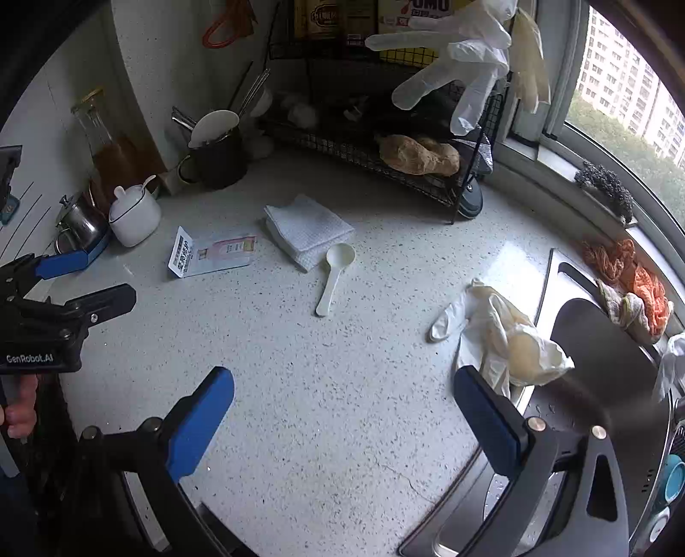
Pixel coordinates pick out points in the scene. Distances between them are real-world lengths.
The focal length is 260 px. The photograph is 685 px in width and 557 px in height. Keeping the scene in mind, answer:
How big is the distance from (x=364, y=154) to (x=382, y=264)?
16.3 cm

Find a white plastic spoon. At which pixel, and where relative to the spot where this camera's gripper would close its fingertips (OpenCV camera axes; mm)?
[334,274], offset (-10, -54, 132)

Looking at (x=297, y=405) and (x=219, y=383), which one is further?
(x=297, y=405)

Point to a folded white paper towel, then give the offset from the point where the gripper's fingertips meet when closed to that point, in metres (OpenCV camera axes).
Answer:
(306, 232), offset (-0.043, -0.105, 0.160)

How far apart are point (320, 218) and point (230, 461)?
27.5 centimetres

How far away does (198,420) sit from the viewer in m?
0.073

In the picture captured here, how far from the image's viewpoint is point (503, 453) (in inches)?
2.37

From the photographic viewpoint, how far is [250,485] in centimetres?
16.5

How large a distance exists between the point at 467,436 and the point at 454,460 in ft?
0.075

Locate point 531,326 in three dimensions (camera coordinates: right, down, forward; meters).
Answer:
(0.173, 0.031, 0.194)

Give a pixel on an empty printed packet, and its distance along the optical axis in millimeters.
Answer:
(212, 255), 299 millimeters

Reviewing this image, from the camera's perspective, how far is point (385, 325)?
9.30 inches

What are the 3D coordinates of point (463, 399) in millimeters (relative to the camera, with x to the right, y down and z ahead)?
(50, 44, 94)

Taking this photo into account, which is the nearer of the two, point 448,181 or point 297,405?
point 297,405

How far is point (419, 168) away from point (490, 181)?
180mm

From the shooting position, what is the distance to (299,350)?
0.228 metres

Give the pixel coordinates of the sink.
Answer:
(600, 364)

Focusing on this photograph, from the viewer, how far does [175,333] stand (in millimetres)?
243

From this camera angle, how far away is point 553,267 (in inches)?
10.03

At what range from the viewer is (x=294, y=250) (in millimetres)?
277

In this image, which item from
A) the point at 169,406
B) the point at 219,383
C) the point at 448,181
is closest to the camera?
the point at 219,383
